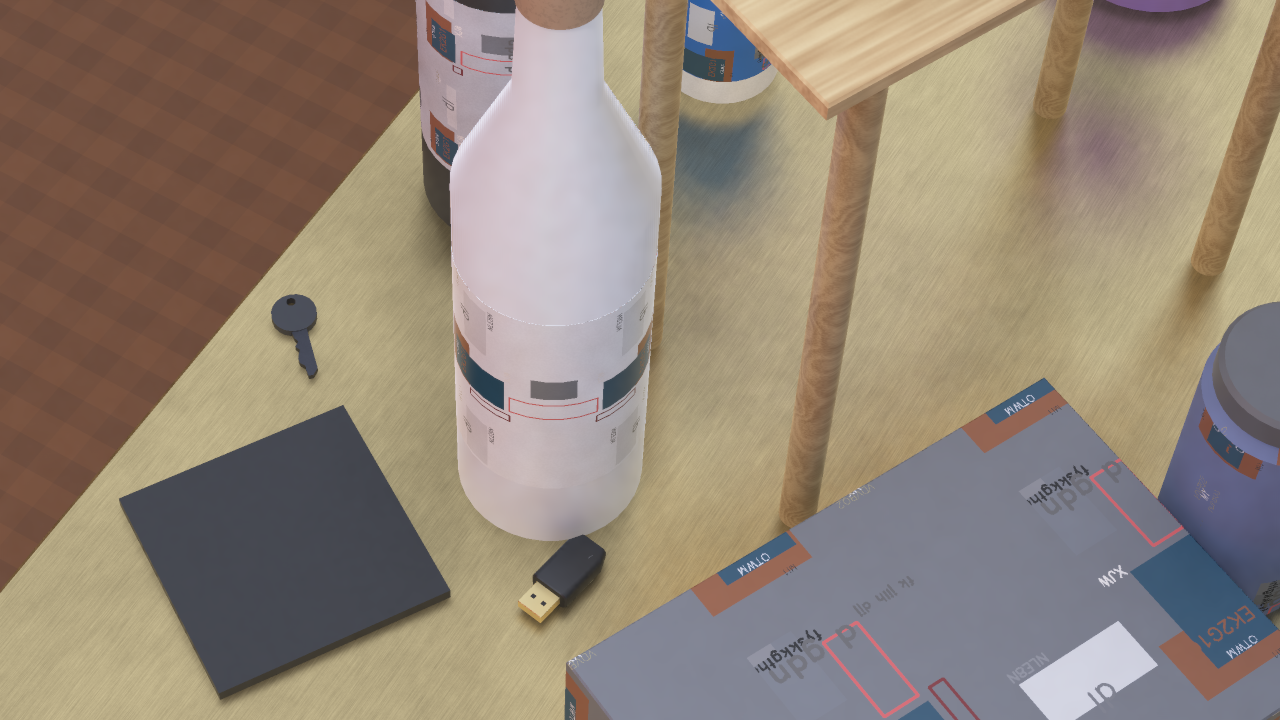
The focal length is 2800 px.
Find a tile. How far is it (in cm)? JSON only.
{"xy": [283, 550], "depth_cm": 112.1}
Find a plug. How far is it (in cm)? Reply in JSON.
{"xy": [563, 577], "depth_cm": 111.3}
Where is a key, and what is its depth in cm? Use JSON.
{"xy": [297, 326], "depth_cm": 118.6}
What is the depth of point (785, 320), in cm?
120.1
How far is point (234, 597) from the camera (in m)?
1.11
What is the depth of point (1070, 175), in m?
1.25
